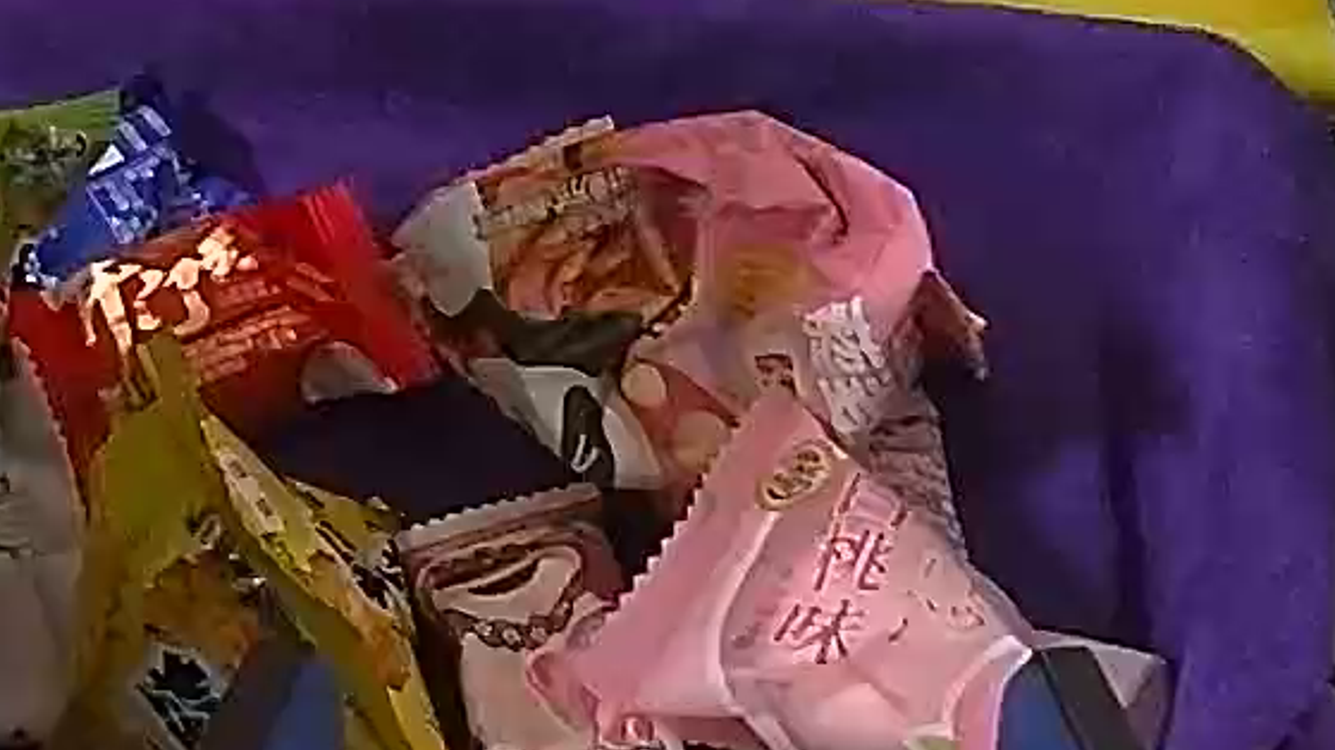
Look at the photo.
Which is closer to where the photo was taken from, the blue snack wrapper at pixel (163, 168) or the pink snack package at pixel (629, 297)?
The pink snack package.
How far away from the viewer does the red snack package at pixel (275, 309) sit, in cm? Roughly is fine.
25 cm.
